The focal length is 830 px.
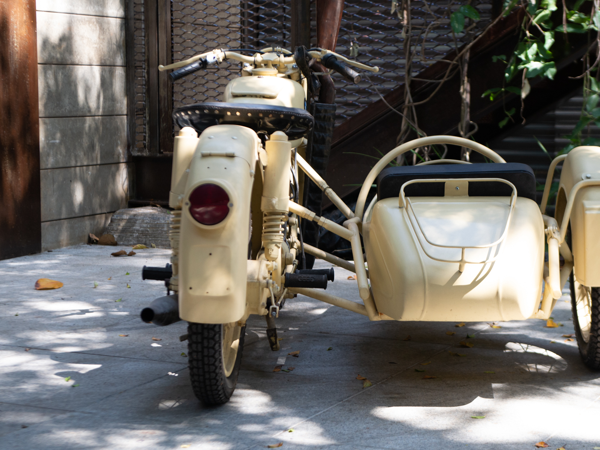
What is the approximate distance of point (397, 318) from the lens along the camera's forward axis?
3.30m

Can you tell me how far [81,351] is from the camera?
4.13 metres

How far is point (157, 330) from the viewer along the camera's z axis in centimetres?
456

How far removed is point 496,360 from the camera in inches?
156

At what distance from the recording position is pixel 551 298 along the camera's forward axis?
3482mm

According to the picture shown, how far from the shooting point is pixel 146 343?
169 inches

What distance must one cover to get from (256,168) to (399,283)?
0.74 metres

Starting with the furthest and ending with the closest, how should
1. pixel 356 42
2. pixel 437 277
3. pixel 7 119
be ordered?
pixel 356 42 → pixel 7 119 → pixel 437 277

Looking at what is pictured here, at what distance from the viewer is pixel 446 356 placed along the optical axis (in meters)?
4.03

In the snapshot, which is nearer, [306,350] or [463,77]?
[306,350]

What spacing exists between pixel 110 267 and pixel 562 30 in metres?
3.86

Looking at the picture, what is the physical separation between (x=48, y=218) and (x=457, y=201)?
443 cm

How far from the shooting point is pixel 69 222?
7267mm

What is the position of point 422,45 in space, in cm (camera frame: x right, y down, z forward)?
(101, -148, 685)

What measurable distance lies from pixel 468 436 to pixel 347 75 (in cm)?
187

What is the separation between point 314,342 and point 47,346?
4.38ft

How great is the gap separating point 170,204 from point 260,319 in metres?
1.78

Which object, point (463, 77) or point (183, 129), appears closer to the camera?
point (183, 129)

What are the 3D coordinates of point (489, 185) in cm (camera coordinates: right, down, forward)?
(83, -17, 362)

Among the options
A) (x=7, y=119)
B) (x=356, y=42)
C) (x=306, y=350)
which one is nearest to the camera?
(x=306, y=350)

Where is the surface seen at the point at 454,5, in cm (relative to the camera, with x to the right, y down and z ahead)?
(135, -192, 723)

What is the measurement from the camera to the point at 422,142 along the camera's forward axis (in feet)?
13.2

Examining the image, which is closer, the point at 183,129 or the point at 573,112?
the point at 183,129
